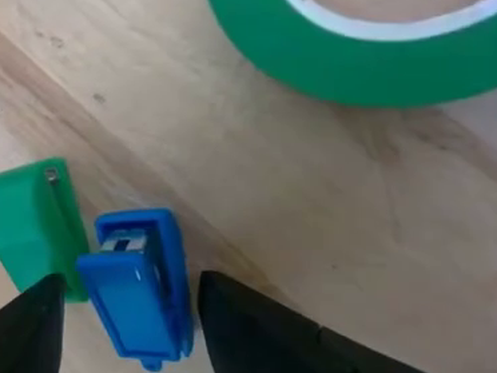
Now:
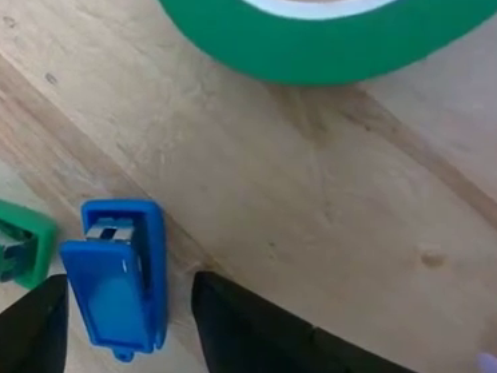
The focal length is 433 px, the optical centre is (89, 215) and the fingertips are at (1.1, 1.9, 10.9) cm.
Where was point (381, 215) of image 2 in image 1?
[458, 240]
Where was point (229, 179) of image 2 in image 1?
[286, 199]
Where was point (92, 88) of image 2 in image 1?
[141, 108]
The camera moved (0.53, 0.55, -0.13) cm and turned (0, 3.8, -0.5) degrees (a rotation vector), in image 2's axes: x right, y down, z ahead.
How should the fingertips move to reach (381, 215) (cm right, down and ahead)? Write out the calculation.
Match in image 1: (458, 240)
Lens distortion: small
With the camera's turn undone = (458, 240) rotated by (0, -3.8, 0.5) degrees = (411, 242)
Shift in x = 411 − 381 = 30 px
Pixels from centre = 411 − 89 = 322 px
Depth = (focal length × move right − pixels from centre × move ahead) / shift = (433 × 0.53 − 322 × (-0.13)) / 30 = (229.49 − (-41.86)) / 30 = 271.35 / 30 = 9.0 cm
Right of the camera = (x − centre x) × depth / focal length = (381 − 89) × 9.0 / 433 = 6.1 cm
Down from the camera = (y − centre y) × depth / focal length = (215 − 215) × 9.0 / 433 = 0.0 cm
Offset = (right, down, depth) − fingertips = (6.1, 0.0, 9.0) − (1.1, 1.9, 10.9) = (5.0, -1.9, -1.9) cm
Between the fingers? no
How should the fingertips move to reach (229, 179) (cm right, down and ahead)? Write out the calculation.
Match in image 1: (286, 199)
Lens distortion: small
With the camera's turn undone = (286, 199) rotated by (0, -3.8, 0.5) degrees = (252, 201)
Shift in x = 252 − 229 = 23 px
Pixels from centre = 252 − 89 = 163 px
Depth = (focal length × move right − pixels from centre × move ahead) / shift = (433 × 0.53 − 163 × (-0.13)) / 23 = (229.49 − (-21.19)) / 23 = 250.68 / 23 = 10.9 cm
Right of the camera = (x − centre x) × depth / focal length = (229 − 89) × 10.9 / 433 = 3.5 cm
Down from the camera = (y − centre y) × depth / focal length = (179 − 215) × 10.9 / 433 = -0.9 cm
Offset = (right, down, depth) − fingertips = (3.5, -0.9, 10.9) − (1.1, 1.9, 10.9) = (2.4, -2.8, 0.0) cm
Between the fingers? no
